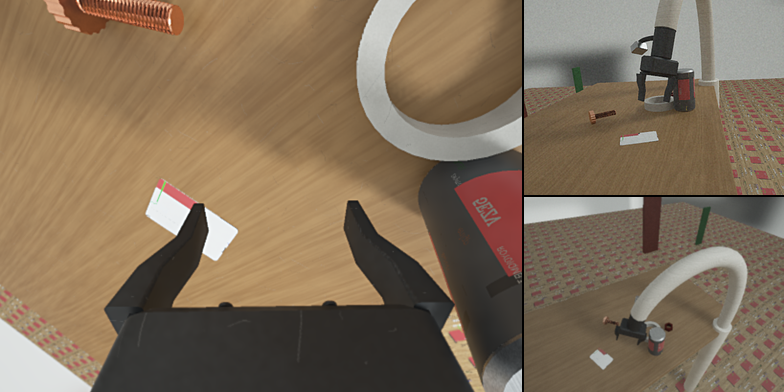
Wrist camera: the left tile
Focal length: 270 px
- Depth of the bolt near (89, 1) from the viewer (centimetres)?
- 15.9 cm
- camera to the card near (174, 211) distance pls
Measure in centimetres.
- 26.4 cm
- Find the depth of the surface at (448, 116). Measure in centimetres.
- 15.3 cm
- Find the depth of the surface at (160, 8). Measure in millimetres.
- 150 mm
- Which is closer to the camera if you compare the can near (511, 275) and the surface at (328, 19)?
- the can near (511, 275)
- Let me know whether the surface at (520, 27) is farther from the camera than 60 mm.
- yes
